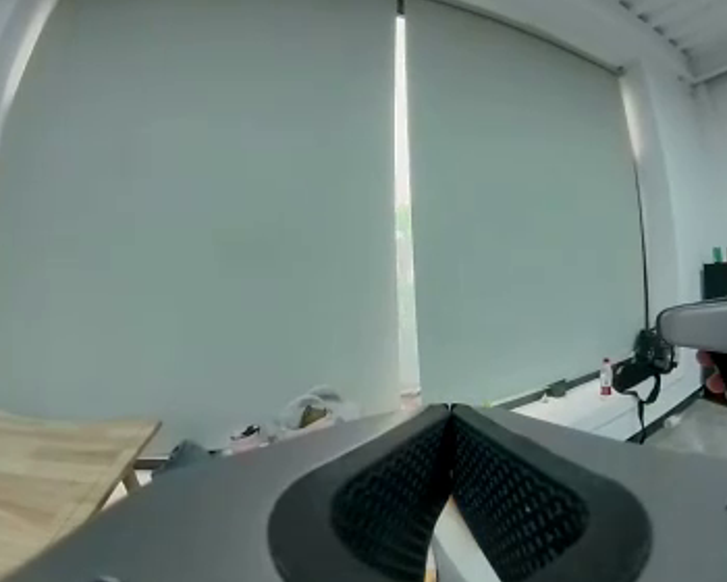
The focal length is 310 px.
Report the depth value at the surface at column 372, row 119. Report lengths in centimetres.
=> 121.7
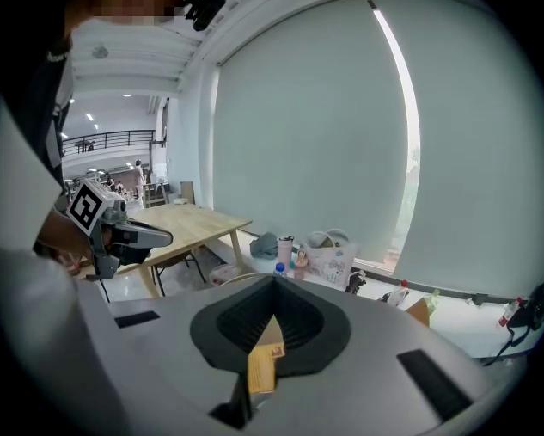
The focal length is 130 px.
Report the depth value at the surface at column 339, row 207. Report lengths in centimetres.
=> 72.9
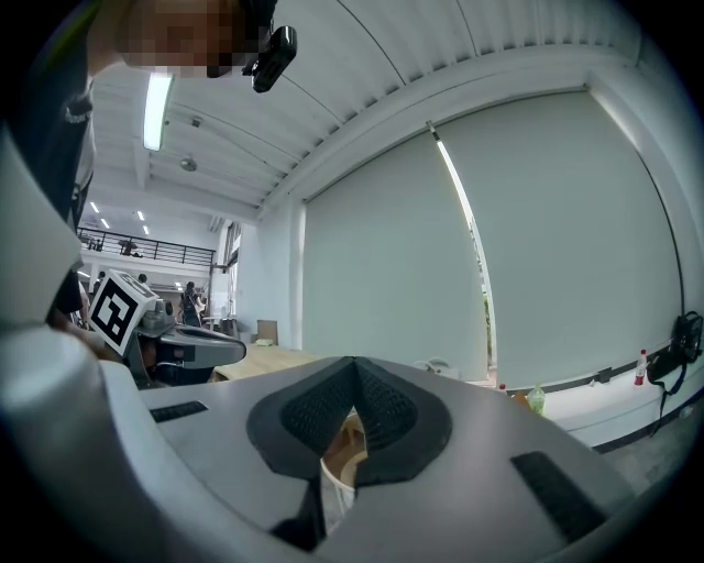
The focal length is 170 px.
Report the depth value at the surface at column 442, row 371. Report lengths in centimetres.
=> 95.7
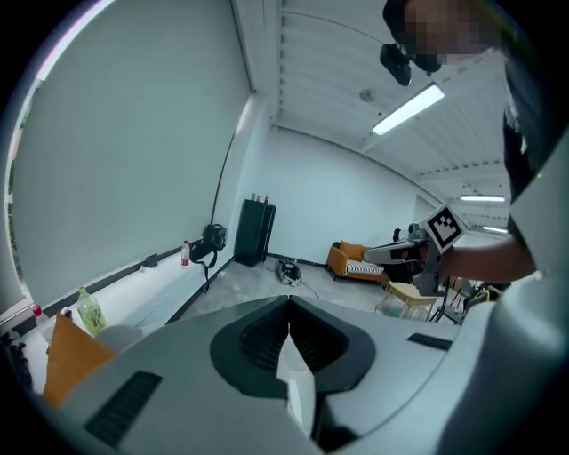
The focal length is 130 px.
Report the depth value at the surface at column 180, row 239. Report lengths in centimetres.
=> 106.6
